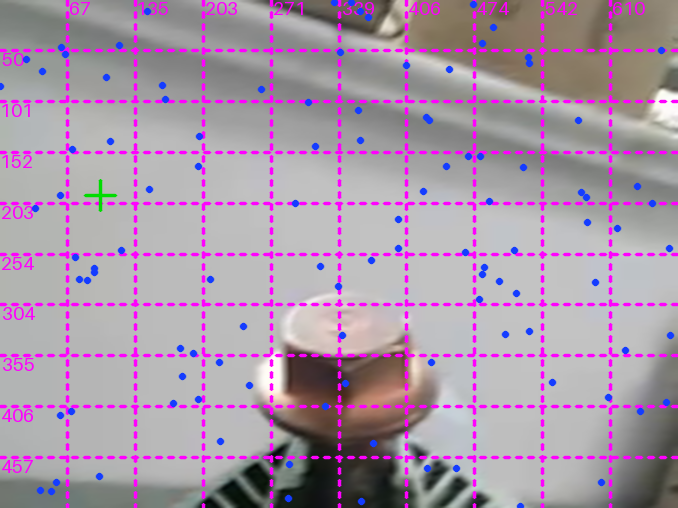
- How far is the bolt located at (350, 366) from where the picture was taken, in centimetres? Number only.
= 10.5
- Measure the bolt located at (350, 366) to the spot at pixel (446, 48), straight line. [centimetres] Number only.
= 43.6
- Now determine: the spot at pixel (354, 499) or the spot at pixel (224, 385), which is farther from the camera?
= spot at pixel (224, 385)
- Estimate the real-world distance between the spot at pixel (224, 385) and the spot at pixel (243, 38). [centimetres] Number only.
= 19.0
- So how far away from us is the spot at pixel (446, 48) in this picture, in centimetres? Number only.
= 52.0
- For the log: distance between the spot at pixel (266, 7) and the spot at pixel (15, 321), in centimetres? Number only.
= 20.0
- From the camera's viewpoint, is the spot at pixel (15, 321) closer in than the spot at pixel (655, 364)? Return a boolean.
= True
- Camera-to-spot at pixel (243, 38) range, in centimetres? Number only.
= 46.9
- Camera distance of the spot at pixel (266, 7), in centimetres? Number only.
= 47.5
